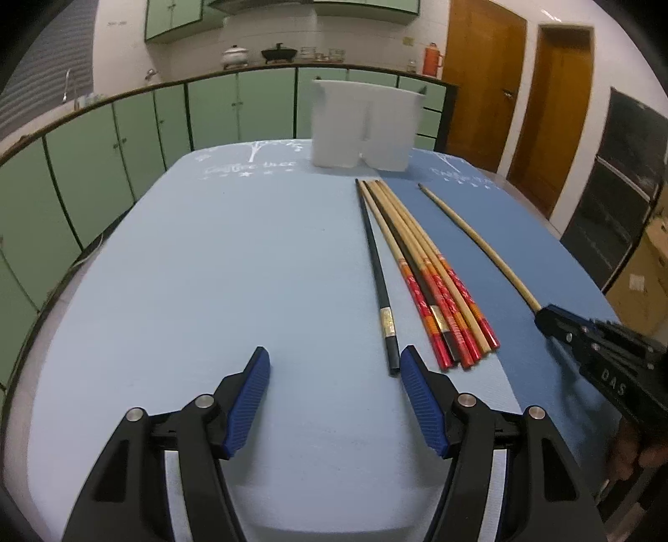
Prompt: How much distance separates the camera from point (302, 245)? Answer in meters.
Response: about 0.195 meters

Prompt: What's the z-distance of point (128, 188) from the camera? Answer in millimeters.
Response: about 1099 millimeters

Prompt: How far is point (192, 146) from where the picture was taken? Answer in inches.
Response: about 69.4 inches

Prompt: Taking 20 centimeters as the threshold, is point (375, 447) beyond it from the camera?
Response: no

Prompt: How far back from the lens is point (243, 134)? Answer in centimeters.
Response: about 173.0 centimeters

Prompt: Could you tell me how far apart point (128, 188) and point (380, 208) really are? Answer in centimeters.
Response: about 163.8 centimeters

